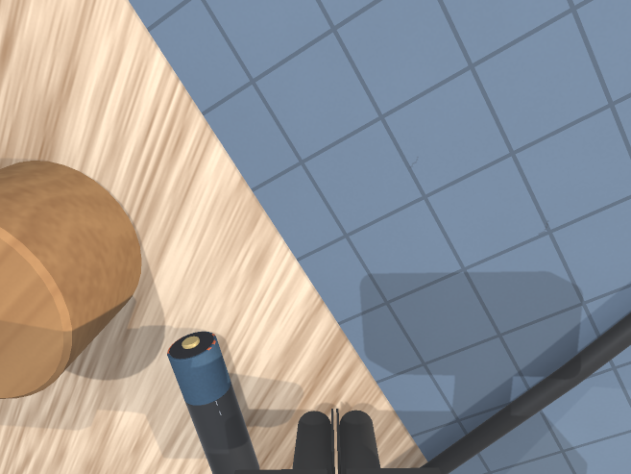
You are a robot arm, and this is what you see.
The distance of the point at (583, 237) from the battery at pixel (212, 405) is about 0.107 m.
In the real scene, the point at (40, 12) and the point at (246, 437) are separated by 0.127 m, point to point.
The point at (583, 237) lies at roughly 0.127 m from the camera.
